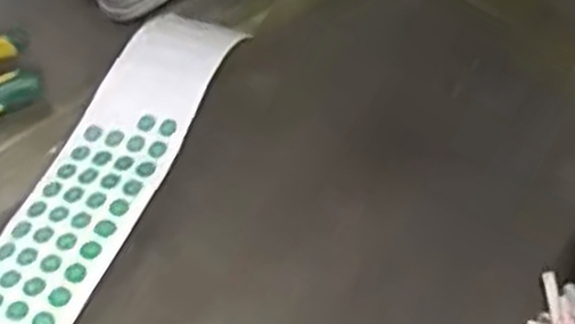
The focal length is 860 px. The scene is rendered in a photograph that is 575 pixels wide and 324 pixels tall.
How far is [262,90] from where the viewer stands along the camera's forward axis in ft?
1.598

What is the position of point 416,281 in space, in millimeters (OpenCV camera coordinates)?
(62, 57, 415)

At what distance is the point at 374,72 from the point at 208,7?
0.378 ft

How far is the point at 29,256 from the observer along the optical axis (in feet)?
1.366

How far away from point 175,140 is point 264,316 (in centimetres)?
10.8

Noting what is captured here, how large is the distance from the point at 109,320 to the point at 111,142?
101 millimetres

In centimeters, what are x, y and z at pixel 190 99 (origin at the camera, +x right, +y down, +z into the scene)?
(-5.1, -3.4, 46.4)

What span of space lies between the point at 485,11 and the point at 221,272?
0.765 ft

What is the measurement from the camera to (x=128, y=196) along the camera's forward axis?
43.8 centimetres

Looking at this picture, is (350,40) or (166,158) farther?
(350,40)

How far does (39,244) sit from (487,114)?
24.4 centimetres

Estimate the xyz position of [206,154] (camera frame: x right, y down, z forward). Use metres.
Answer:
(-0.042, -0.005, 0.456)

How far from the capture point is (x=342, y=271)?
16.58 inches

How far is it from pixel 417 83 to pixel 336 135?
6.0cm

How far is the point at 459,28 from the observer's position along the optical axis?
514 mm

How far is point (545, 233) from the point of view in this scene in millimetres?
420

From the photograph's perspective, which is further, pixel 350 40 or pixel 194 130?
pixel 350 40

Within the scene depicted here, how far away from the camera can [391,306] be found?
1.337 ft

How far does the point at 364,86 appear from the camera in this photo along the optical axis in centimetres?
49.2

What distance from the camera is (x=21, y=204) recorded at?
442 mm
